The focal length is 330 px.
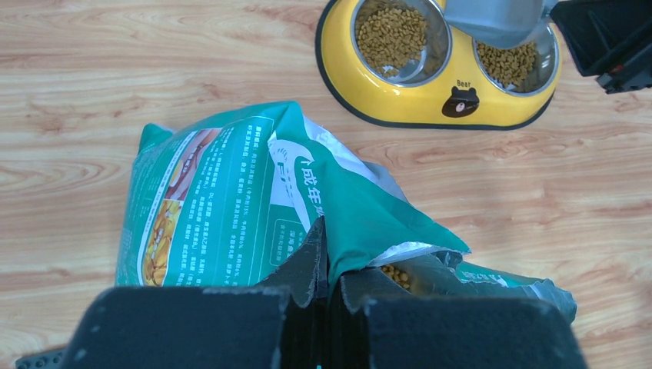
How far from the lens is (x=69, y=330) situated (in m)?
0.365

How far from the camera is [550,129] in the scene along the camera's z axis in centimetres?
51.3

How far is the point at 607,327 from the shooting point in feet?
1.650

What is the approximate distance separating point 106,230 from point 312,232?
362 mm

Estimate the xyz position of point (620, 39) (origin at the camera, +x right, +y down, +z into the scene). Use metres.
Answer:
(0.221, -0.114, 0.252)

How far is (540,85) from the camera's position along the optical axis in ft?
1.547

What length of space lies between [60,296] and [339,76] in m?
0.416

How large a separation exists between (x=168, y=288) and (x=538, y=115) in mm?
591

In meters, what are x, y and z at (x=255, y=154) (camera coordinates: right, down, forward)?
(-0.043, -0.019, 0.188)

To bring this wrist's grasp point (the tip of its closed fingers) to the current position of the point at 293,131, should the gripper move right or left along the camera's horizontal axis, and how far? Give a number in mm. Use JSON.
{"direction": "left", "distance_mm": 20}

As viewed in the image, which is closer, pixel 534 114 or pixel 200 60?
pixel 200 60

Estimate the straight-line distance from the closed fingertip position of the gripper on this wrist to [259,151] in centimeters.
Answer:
6.8

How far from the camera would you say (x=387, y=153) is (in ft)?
1.499

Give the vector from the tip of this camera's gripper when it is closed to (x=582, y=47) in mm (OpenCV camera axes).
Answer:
(214, -137, 130)

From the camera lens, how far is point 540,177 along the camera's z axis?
1.648 ft

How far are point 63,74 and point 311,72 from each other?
0.295m

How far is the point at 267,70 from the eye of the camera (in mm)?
434

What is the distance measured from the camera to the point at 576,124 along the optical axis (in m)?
0.524

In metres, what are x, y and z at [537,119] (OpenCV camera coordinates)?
(0.317, -0.106, 0.510)

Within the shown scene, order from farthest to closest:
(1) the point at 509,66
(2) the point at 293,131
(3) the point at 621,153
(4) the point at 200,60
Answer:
(3) the point at 621,153
(1) the point at 509,66
(4) the point at 200,60
(2) the point at 293,131

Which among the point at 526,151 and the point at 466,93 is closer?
the point at 466,93

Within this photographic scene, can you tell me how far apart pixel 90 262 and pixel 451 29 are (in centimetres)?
53.0

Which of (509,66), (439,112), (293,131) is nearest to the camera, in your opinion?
(293,131)

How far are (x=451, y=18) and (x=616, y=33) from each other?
18.4 centimetres

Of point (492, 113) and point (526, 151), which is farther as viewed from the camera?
point (526, 151)

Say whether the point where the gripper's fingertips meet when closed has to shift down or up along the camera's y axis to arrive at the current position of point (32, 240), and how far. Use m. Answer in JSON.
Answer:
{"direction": "down", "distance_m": 0.041}

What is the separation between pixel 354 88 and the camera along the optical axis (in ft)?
1.406
